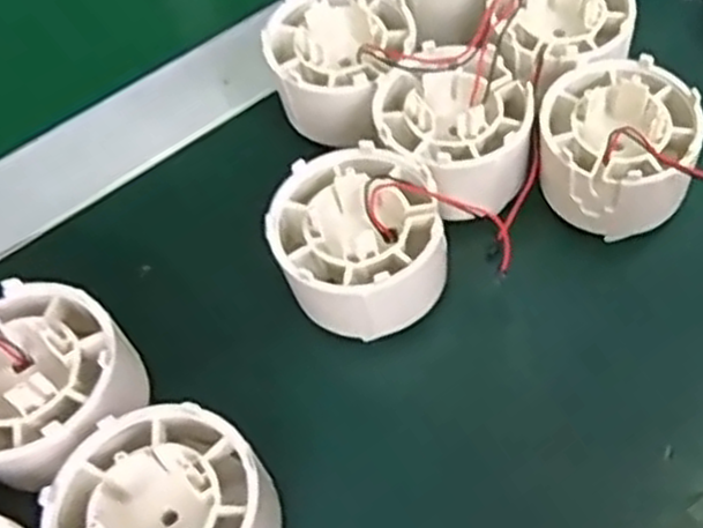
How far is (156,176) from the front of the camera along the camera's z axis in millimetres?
326

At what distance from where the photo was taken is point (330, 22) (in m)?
0.314

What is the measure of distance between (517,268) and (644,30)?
123 mm

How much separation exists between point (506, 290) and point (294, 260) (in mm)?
84

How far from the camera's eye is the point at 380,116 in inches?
11.21

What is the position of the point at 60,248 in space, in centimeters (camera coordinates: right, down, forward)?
(-9.1, -0.5, 30.1)

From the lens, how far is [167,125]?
34.5 centimetres

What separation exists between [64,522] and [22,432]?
0.098 feet

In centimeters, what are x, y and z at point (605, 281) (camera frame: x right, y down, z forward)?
(9.4, 0.6, 30.6)

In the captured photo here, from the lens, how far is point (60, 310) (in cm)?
26.6

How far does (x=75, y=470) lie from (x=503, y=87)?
0.173m

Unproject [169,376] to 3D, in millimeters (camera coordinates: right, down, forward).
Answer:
(-55, 36, 287)

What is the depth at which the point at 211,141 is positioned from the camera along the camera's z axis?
337 mm

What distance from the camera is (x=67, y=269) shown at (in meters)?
0.298

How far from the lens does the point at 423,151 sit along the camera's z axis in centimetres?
27.8

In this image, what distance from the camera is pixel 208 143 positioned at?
33.6cm
